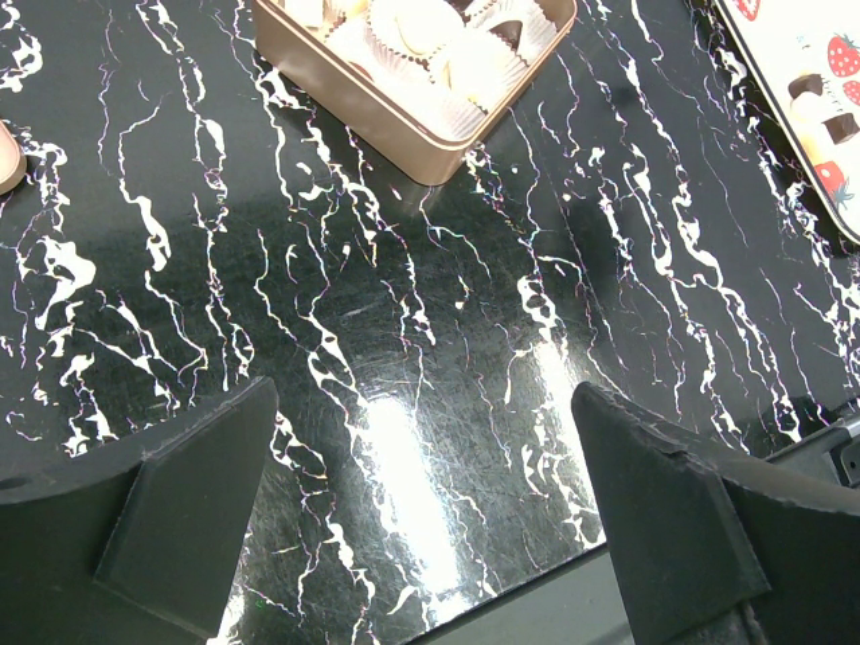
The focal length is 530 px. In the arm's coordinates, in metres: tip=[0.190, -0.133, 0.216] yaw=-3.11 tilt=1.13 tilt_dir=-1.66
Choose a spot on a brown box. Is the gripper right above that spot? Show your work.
Brown box: at (427, 157)
Spot straight below the gripper: (346, 430)
Gap right in the picture ≈ 0.043 m
Gap up in the picture ≈ 0.185 m
Picture right, in the arm's axes = (cos(yaw), sin(yaw)) = (cos(-3.11), sin(-3.11)) = (-1.000, -0.032)
Picture up, in the arm's axes = (-sin(yaw), cos(yaw)) = (0.032, -1.000)
Move = gap right × picture right + gap up × picture up = 0.043 × (-1.000, -0.032) + 0.185 × (0.032, -1.000) = (-0.037, -0.186) m
New position = tip + move = (0.190, -0.133) + (-0.037, -0.186) = (0.153, -0.319) m
Length of the move = √((-0.037)² + (-0.186)²) = 0.190 m
Lined up (within 0.02 m)? 0.190 ≥ 0.02, so no
